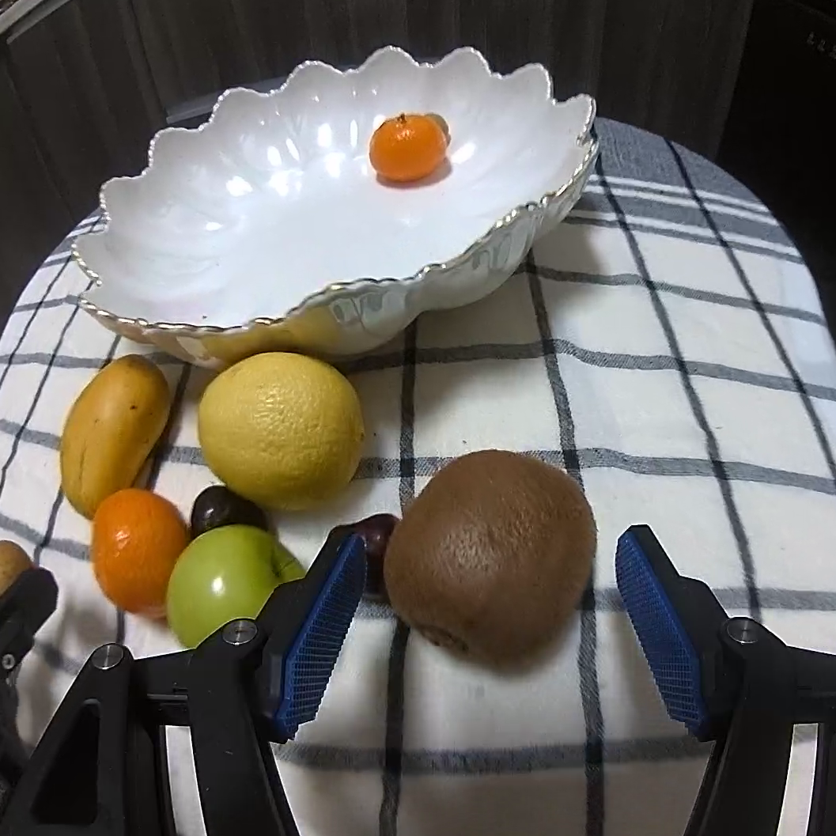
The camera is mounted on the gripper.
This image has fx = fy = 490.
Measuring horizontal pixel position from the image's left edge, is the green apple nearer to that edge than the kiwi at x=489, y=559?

yes

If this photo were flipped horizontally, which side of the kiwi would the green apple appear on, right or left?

right

